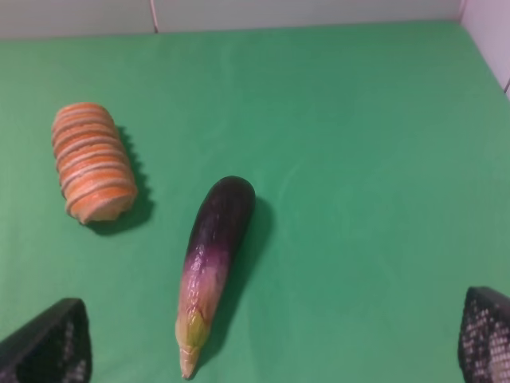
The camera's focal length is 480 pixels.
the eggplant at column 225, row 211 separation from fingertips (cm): 29
